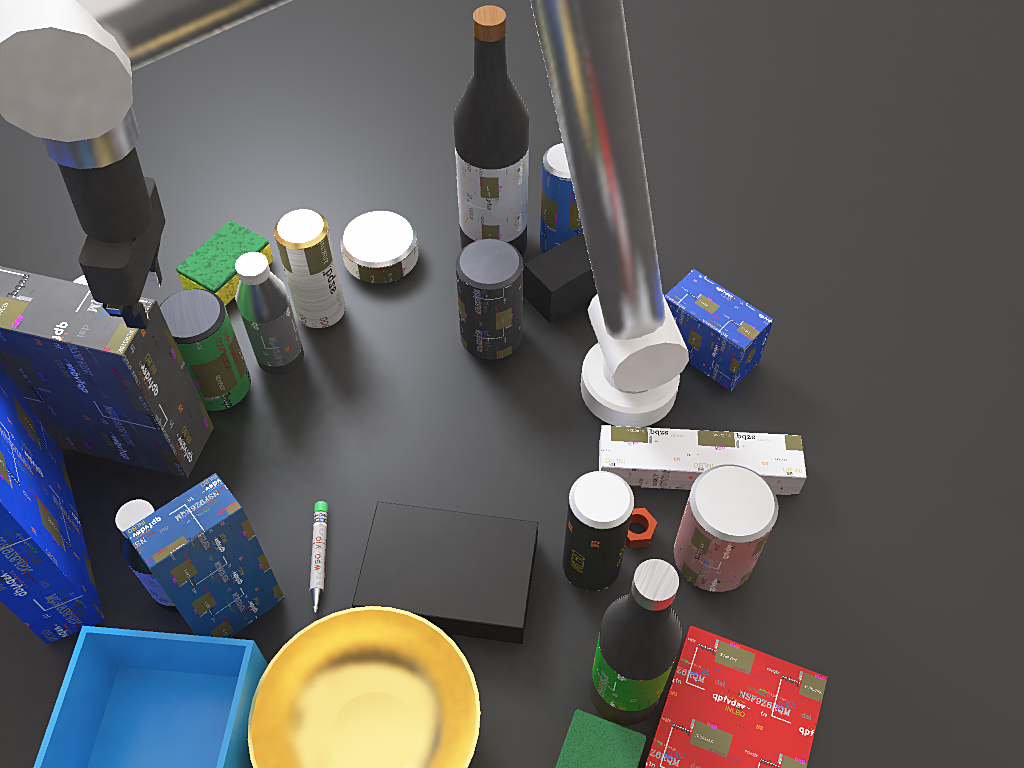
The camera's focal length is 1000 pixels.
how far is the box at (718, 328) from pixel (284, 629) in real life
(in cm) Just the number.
49.9
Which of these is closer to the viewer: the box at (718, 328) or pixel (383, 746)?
pixel (383, 746)
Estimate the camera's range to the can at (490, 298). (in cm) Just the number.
97.2
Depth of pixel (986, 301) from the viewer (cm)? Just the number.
110.6
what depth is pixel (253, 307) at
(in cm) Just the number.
96.1
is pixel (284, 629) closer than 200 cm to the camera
yes
